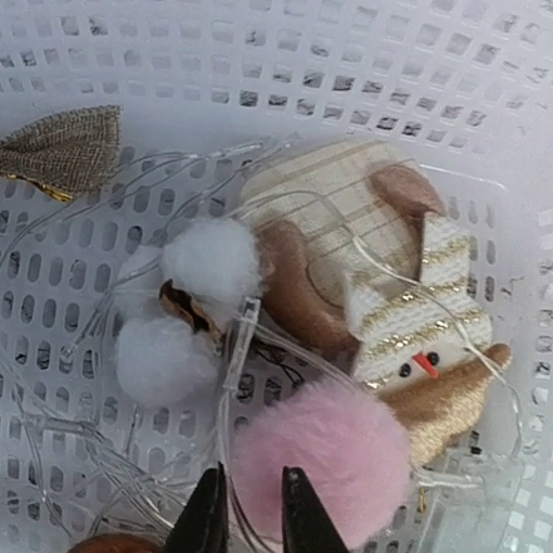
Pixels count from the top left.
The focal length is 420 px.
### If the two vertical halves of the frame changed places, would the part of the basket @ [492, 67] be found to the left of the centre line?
yes

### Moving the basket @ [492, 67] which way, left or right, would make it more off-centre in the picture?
right

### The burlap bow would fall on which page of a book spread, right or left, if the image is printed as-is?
left

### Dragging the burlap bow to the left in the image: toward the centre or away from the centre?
away from the centre

